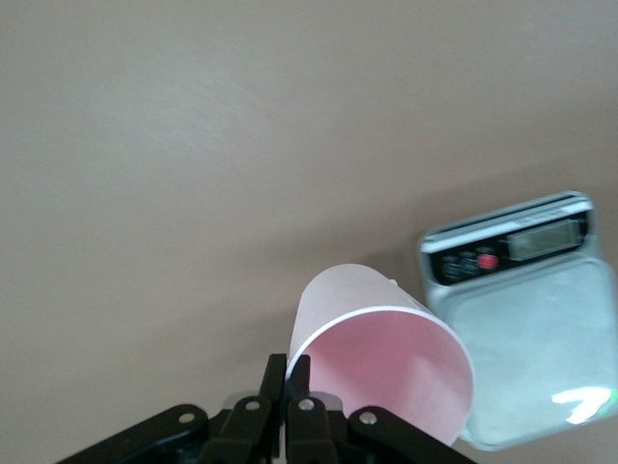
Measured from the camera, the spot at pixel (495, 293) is 30 centimetres away.
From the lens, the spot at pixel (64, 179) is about 29 centimetres away.
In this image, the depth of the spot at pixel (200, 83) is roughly 29 centimetres.
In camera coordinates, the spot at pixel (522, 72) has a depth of 30 centimetres.
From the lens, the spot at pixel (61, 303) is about 31 centimetres away.
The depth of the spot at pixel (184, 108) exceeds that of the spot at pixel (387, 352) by 9 centimetres.
